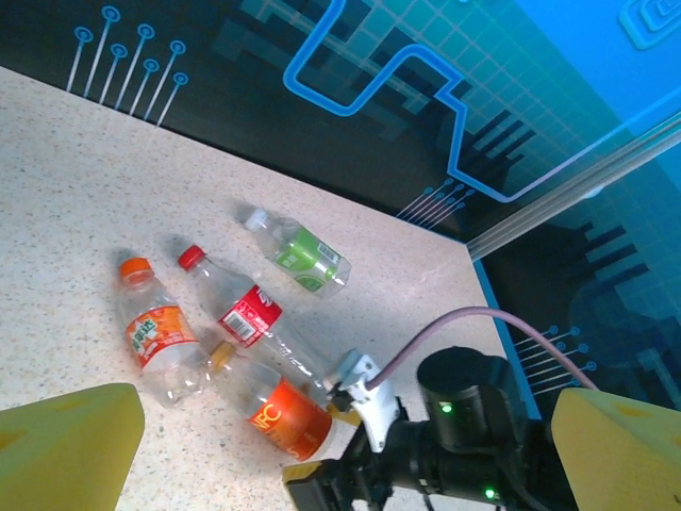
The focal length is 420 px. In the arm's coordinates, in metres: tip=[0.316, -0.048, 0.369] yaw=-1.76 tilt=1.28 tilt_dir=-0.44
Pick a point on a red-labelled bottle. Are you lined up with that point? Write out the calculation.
Red-labelled bottle: pixel (250, 314)
Where the gripper would land if lowered straight down: below the image
Error right in the image ≈ 0.101 m
Error up in the image ≈ 0.212 m
Image right, in the arm's axes = (cos(yaw), sin(yaw)) = (cos(-1.76), sin(-1.76)) = (-0.188, -0.982)
Image up, in the arm's axes = (-sin(yaw), cos(yaw)) = (0.982, -0.188)
Move = error right · image right + error up · image up = 0.101 · (-0.188, -0.982) + 0.212 · (0.982, -0.188) = (0.189, -0.139) m
Target = tip + move = (0.316, -0.048) + (0.189, -0.139) = (0.505, -0.187) m
Distance to move = √(0.189² + (-0.139)²) = 0.235 m
Lined up (within 0.02 m)? 0.235 ≥ 0.02, so no
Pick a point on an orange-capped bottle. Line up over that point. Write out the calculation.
Orange-capped bottle: pixel (160, 335)
Where the gripper would land if lowered straight down: below the image
Error right in the image ≈ 0.018 m
Error up in the image ≈ 0.156 m
Image right, in the arm's axes = (cos(yaw), sin(yaw)) = (cos(-1.76), sin(-1.76)) = (-0.188, -0.982)
Image up, in the arm's axes = (-sin(yaw), cos(yaw)) = (0.982, -0.188)
Move = error right · image right + error up · image up = 0.018 · (-0.188, -0.982) + 0.156 · (0.982, -0.188) = (0.150, -0.047) m
Target = tip + move = (0.316, -0.048) + (0.150, -0.047) = (0.466, -0.095) m
Distance to move = √(0.150² + (-0.047)²) = 0.157 m
Lined up before moving (within 0.02 m)? 0.157 ≥ 0.02, so no
